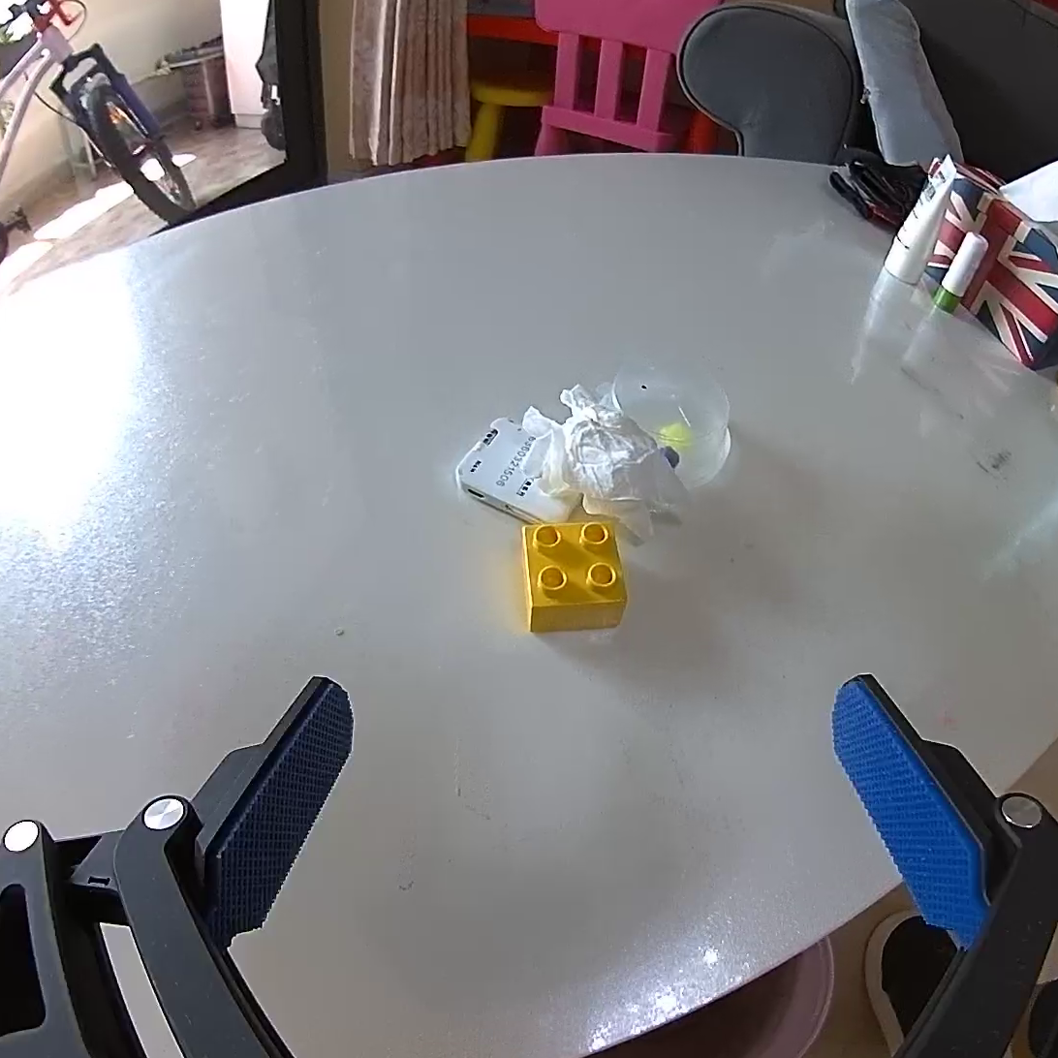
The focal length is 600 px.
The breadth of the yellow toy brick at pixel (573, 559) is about 31 mm.
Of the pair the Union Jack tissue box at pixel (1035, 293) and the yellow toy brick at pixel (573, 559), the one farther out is the Union Jack tissue box.
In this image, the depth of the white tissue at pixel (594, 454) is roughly 207 mm.
